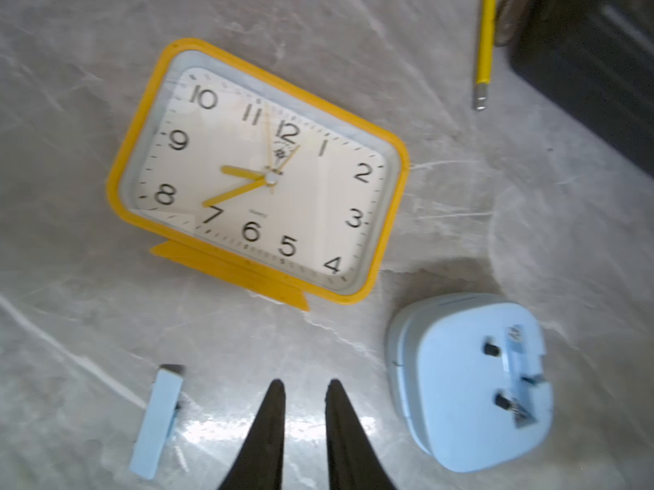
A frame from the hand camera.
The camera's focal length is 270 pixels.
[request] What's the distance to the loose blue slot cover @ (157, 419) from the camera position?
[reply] Roughly 161 millimetres.
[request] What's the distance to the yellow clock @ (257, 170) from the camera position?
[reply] Roughly 154 millimetres.
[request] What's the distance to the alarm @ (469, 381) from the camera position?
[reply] Roughly 172 millimetres.
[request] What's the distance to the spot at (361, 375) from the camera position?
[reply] Roughly 196 millimetres.
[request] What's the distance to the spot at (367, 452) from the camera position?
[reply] Roughly 66 millimetres.
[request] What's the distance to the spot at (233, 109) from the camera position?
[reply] Roughly 152 millimetres.
